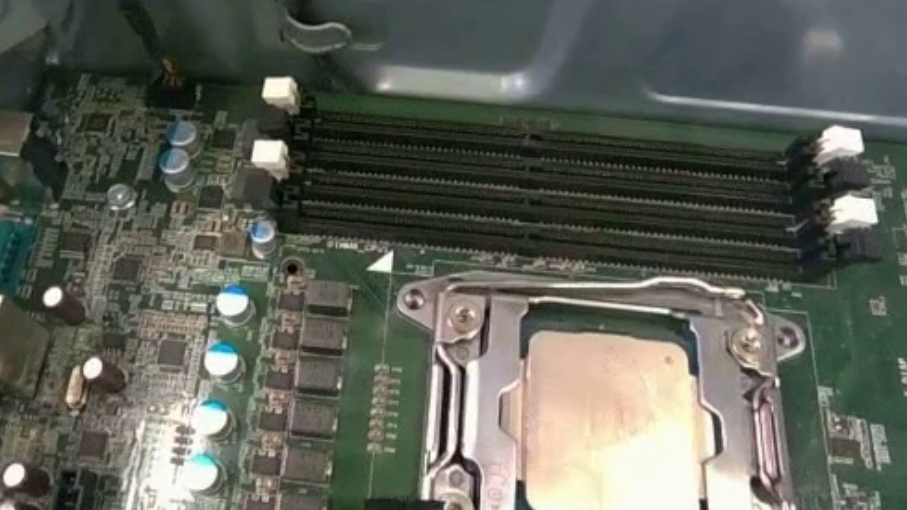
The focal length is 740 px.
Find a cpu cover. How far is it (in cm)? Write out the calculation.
Position in the image: (744, 447)
Edge pixels: (424, 439), (786, 451)
Size in the image = sqrt((786 - 424)^2 + (451 - 439)^2) = 362 px
Physical size ≈ 8.3 cm
Distance from the camera = focal length * physical size / size in the image = 740 * 8.3 / 362 = 17.0 cm
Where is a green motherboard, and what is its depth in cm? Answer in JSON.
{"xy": [344, 357], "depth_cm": 18.2}
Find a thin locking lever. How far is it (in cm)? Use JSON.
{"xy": [566, 288], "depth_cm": 18.5}
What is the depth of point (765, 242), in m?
0.19
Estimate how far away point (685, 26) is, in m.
0.18
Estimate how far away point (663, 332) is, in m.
0.18
